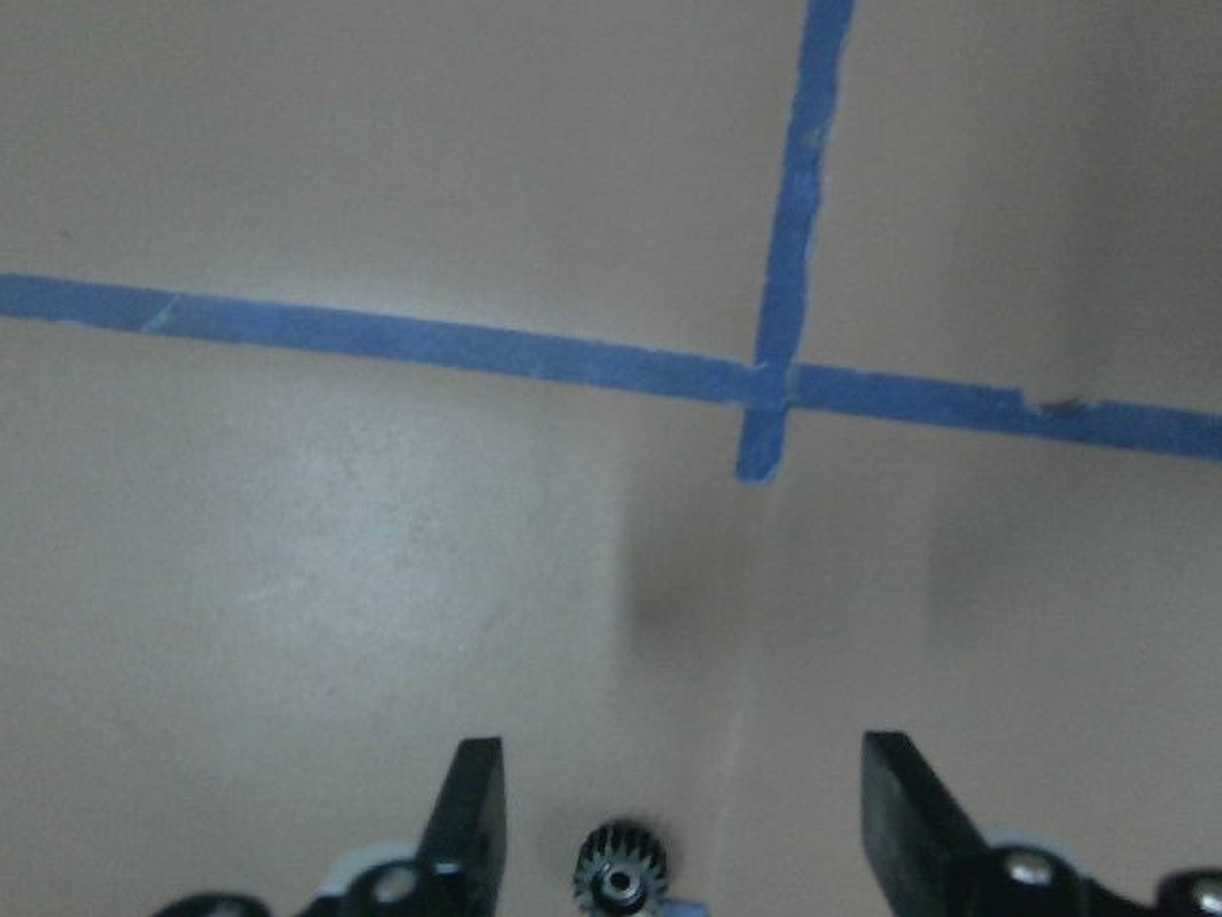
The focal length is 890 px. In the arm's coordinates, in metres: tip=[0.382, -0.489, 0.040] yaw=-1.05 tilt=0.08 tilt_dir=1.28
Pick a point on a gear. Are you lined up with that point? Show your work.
Gear: pixel (621, 860)
Going straight down, the gripper lands at: (677, 694)
Offset right in the image ≈ -0.015 m
Offset up in the image ≈ -0.038 m
Image right, in the arm's axes = (cos(yaw), sin(yaw)) = (cos(-1.05), sin(-1.05)) = (0.498, -0.867)
Image up, in the arm's axes = (-sin(yaw), cos(yaw)) = (0.867, 0.498)
Move = offset right × image right + offset up × image up = -0.015 × (0.498, -0.867) + (-0.038) × (0.867, 0.498) = (-0.040, -0.006) m
Goal = tip + move = (0.382, -0.489) + (-0.040, -0.006) = (0.342, -0.495) m
Length of the move = √((-0.040)² + (-0.006)²) = 0.040 m
Lined up (within 0.02 m)? 0.040 ≥ 0.02, so no
